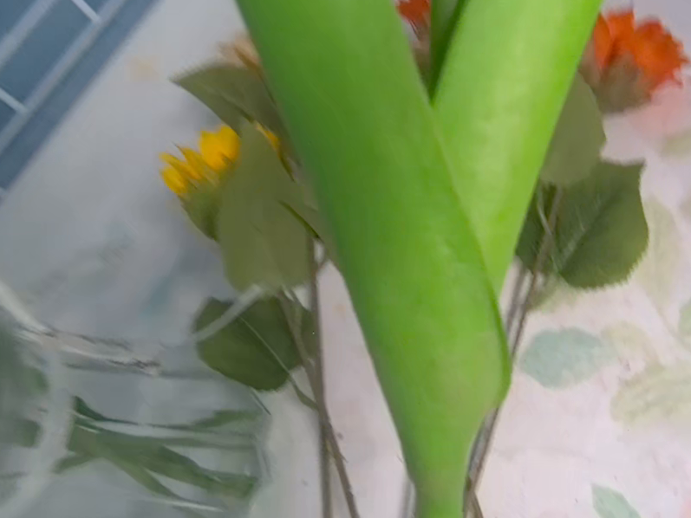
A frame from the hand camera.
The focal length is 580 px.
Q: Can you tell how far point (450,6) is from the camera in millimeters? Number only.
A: 73
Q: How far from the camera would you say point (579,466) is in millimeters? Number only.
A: 283
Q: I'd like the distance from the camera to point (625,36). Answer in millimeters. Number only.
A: 272
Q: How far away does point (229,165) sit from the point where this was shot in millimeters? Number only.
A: 318
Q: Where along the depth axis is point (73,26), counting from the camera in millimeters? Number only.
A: 503
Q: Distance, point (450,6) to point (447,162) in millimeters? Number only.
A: 20
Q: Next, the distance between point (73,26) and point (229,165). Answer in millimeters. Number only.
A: 272
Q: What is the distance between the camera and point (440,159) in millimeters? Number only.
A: 69
